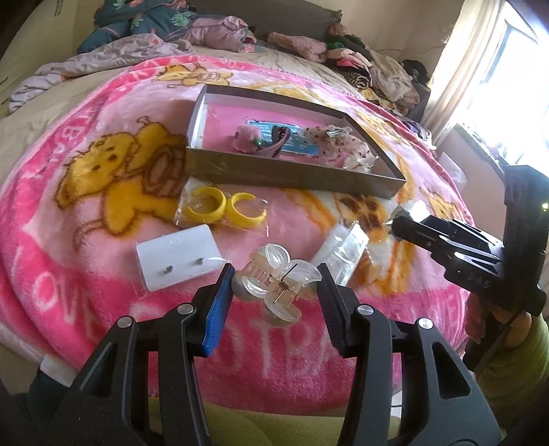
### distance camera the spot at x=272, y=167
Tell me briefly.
Around 20.6 cm.

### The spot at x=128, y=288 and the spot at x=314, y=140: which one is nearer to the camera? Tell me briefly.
The spot at x=128, y=288.

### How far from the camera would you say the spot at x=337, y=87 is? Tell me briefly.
About 84.1 cm.

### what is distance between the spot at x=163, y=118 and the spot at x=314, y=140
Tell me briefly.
Straight line: 23.0 cm.

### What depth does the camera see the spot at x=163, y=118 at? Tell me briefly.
26.1 cm from the camera.

